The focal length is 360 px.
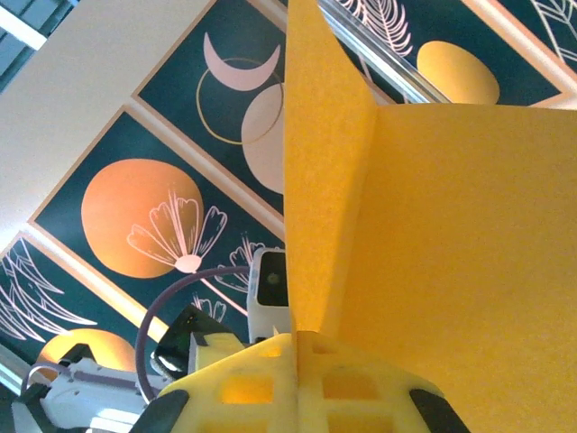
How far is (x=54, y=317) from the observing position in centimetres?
74.0

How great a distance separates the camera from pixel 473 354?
14.8 centimetres

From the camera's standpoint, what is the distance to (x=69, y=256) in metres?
0.732

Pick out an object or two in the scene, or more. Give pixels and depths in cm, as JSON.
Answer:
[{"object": "paper", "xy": [451, 253], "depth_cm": 16.1}]

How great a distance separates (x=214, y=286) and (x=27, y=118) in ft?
1.653

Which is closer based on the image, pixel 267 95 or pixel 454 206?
pixel 454 206

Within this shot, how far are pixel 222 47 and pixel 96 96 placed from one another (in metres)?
0.273

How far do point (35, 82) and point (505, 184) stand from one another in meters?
0.851

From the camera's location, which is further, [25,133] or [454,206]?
[25,133]

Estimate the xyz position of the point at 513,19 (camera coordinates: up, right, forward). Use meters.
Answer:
(0.282, 0.316, 0.494)

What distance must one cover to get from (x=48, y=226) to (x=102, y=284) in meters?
0.160

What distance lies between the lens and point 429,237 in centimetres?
16.5

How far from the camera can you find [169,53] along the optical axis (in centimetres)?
72.0

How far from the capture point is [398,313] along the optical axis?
0.160 m

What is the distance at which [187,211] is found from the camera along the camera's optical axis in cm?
74.6

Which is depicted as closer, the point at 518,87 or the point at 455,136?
the point at 455,136

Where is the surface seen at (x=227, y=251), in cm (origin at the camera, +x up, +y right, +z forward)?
(-6.6, -12.9, 76.1)

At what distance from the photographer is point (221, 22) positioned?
2.367 feet
